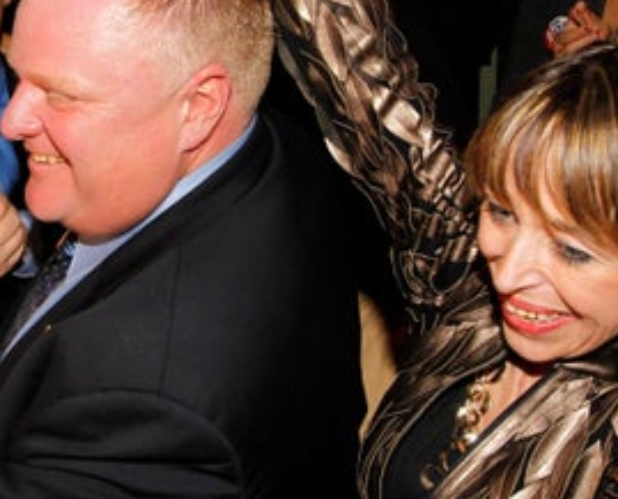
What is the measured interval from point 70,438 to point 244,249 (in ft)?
1.02

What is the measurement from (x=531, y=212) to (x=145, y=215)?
0.49 metres

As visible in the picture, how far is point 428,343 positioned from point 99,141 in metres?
0.57

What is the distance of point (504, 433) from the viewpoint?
1.29 meters

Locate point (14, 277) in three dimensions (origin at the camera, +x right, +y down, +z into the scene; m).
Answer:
(-0.58, 0.05, 2.02)

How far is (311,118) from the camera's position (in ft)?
9.23

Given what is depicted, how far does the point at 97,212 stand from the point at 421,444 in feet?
1.72

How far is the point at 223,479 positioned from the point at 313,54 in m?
0.68

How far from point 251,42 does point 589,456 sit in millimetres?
667

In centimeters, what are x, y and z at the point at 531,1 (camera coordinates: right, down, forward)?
(63, -70, 294)

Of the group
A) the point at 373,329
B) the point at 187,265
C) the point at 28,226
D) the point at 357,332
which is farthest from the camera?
the point at 373,329

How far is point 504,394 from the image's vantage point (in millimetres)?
1384

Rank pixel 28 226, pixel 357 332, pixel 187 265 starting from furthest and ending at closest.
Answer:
pixel 28 226 → pixel 357 332 → pixel 187 265

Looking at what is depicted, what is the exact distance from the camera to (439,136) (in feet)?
5.09

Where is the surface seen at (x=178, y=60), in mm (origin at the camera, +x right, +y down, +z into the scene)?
(-163, -234, 1265)

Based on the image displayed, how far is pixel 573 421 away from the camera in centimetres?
126

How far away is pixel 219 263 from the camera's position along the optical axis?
1230 millimetres

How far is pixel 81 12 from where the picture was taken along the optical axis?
1.24 metres

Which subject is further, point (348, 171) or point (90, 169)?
point (348, 171)

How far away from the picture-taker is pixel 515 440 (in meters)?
1.29

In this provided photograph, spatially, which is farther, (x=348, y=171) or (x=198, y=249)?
(x=348, y=171)

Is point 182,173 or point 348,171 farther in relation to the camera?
point 348,171

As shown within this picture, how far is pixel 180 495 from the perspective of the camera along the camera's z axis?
1103 millimetres
